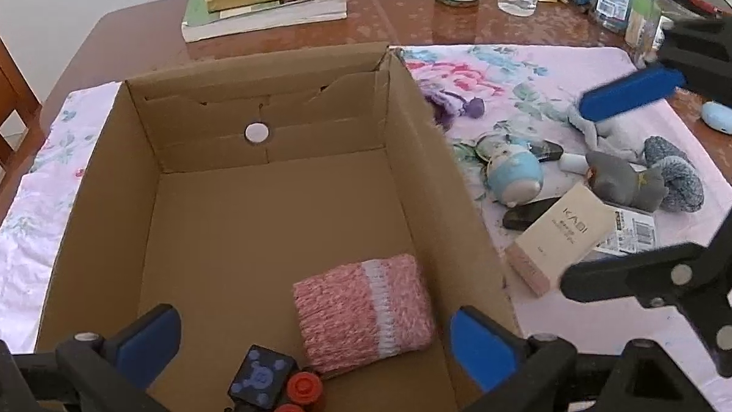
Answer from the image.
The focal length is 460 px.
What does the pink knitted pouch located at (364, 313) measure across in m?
0.080 m.
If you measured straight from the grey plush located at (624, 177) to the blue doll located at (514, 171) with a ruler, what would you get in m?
0.104 m.
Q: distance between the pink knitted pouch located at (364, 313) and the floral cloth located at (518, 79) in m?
0.361 m.
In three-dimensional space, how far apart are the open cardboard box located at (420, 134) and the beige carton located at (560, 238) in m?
0.122 m.
